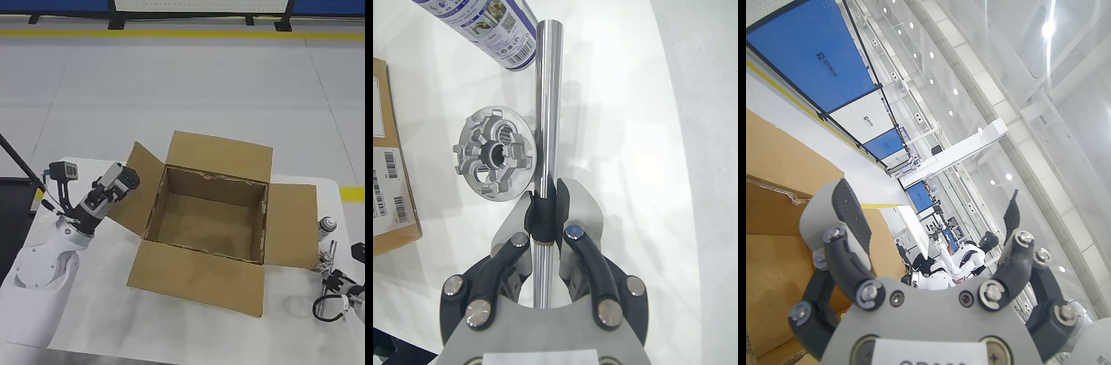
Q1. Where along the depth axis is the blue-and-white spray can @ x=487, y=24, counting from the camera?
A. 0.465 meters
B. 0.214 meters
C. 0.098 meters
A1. C

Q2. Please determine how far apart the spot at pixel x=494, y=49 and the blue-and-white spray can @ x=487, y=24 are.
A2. 0.021 meters

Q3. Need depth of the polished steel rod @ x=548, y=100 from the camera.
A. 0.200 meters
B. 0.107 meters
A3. B

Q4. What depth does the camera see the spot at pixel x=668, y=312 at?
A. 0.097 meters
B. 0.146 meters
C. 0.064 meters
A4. B

